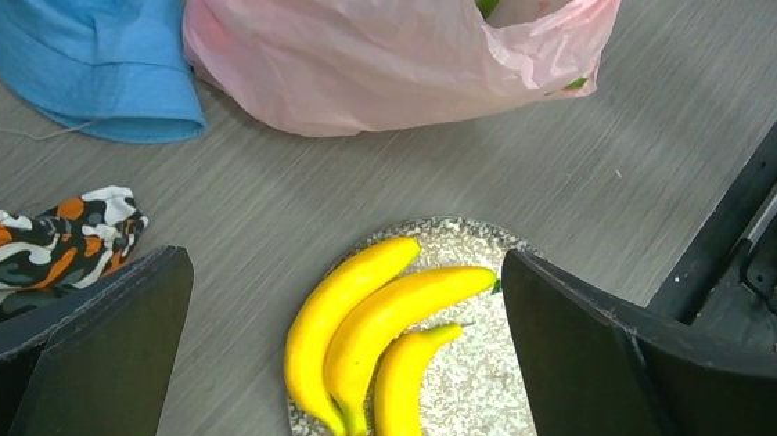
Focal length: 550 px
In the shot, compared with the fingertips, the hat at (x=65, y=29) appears higher.
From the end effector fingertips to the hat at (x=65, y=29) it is 16.9in.
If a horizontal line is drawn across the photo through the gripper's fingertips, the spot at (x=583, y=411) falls below it.
